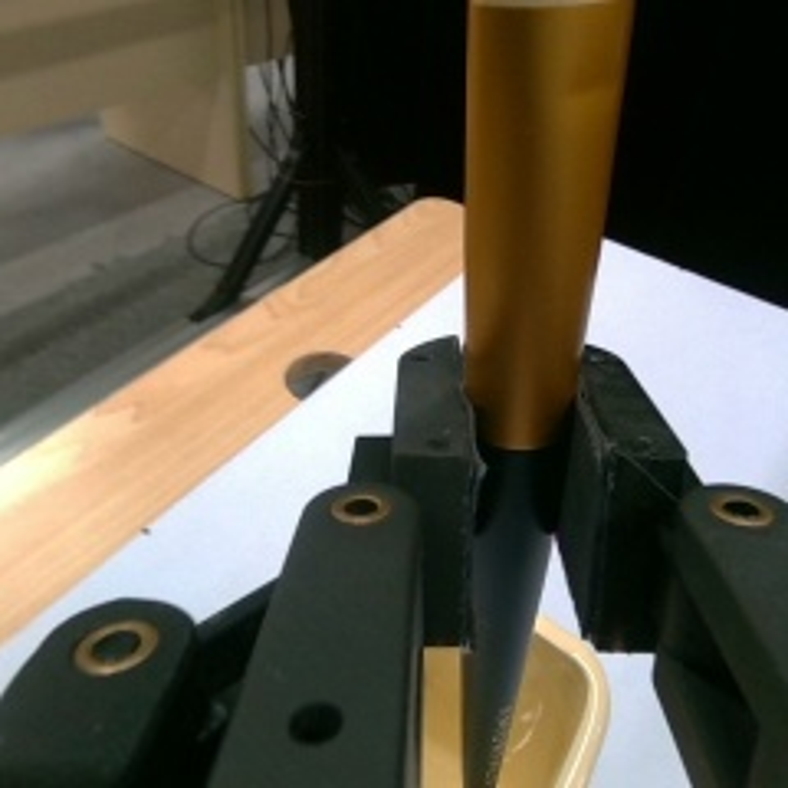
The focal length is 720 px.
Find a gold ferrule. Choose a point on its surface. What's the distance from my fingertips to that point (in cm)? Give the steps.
Where the fingertips would meet: at (496, 406), depth ~ 11.2 cm
Gold ferrule: at (546, 47), depth ~ 6.6 cm
Ahead = object depth - fingertip depth = 6.6 - 11.2 = -4.6 cm
Right of the fingertips ~ 0.1 cm
Down from the fingertips ~ -3.4 cm
Straight-line distance = sqrt(ahead**2 + right**2 + down**2) = sqrt((-4.6)**2 + 0.1**2 + (-3.4)**2) = 5.7 cm
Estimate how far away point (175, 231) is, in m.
1.771
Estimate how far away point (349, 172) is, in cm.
152.9
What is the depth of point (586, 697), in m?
0.172
